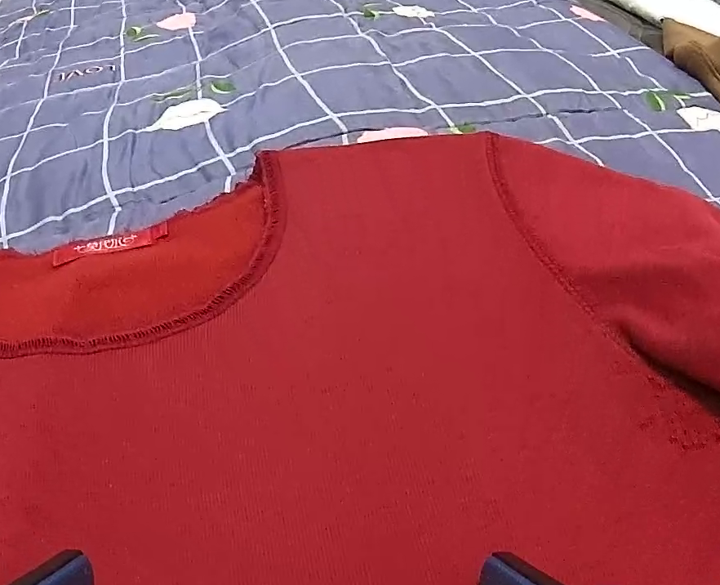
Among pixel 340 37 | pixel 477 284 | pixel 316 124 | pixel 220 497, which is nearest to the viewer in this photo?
pixel 220 497

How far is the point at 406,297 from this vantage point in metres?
0.226

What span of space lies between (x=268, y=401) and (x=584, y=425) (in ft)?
0.338

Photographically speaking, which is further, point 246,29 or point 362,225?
point 246,29

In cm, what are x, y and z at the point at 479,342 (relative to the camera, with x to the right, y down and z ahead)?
(4.1, 1.6, 20.6)

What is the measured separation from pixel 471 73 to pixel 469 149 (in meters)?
0.144

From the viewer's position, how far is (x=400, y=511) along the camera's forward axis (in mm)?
162

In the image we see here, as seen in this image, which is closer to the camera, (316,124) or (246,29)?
(316,124)

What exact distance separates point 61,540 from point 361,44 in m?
0.408

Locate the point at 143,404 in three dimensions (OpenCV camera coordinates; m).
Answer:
(-0.075, 0.038, 0.197)

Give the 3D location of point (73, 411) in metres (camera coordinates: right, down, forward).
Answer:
(-0.101, 0.040, 0.194)

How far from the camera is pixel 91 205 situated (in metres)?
0.309

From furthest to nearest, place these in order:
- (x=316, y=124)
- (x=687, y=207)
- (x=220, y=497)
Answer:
(x=316, y=124)
(x=687, y=207)
(x=220, y=497)

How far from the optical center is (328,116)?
1.152ft

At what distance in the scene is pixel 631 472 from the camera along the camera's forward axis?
6.59 inches

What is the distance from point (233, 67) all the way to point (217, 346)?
299 mm

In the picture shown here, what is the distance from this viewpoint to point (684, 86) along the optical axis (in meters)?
0.424

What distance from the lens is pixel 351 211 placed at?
0.269 meters

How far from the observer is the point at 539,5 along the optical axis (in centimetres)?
54.3

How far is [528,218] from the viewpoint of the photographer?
251 millimetres

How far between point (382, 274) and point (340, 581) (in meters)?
0.124

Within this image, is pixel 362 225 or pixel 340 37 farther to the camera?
pixel 340 37

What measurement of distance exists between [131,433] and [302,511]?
6.7 cm
